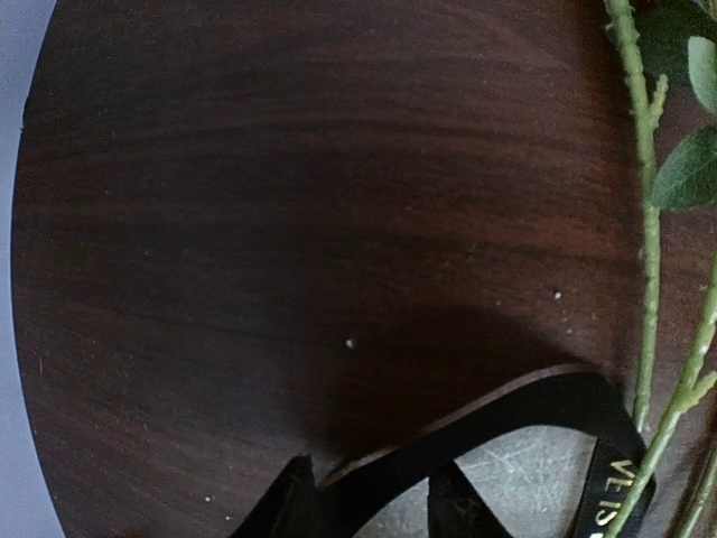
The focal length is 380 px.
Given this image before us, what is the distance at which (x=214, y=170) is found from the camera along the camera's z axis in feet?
0.331

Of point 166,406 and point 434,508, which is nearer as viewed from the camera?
point 434,508

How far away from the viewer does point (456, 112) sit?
0.308 ft

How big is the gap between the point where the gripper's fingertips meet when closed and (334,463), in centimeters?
1.9

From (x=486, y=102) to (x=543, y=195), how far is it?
1.18 inches

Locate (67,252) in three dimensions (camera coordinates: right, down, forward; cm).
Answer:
(-11.1, -1.0, 10.9)

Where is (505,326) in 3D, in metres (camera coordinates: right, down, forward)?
(0.038, 0.013, 0.099)

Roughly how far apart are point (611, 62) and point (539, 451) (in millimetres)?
123

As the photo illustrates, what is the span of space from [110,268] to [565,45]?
16.2 centimetres

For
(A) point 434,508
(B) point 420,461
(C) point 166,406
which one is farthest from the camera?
(C) point 166,406

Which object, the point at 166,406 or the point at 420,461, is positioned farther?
the point at 166,406

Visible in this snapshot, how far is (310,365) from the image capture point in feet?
0.345

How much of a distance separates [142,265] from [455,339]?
9.9 centimetres

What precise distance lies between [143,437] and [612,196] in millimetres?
176

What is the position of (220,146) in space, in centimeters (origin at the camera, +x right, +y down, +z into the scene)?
(-4.3, -3.9, 10.0)

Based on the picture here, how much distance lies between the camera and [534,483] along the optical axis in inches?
4.01

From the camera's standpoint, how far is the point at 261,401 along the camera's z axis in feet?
0.354

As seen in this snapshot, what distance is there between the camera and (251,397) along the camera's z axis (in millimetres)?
108

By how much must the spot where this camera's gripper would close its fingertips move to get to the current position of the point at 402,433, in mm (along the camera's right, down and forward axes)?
(9, -8, 12)

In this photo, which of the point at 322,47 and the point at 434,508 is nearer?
the point at 434,508

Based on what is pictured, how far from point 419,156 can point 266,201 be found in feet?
0.143

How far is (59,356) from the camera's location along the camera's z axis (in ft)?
0.376

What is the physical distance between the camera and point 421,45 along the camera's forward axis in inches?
3.62

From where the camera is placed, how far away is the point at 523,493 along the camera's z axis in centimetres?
10.3

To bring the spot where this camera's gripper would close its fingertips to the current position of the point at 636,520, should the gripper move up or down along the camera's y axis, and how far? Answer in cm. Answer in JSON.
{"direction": "down", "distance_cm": 3.2}

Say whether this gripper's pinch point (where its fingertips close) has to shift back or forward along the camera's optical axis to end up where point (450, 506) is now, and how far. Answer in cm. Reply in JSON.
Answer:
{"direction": "back", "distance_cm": 2.5}

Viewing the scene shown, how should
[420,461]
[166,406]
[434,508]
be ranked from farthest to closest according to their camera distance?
1. [166,406]
2. [420,461]
3. [434,508]
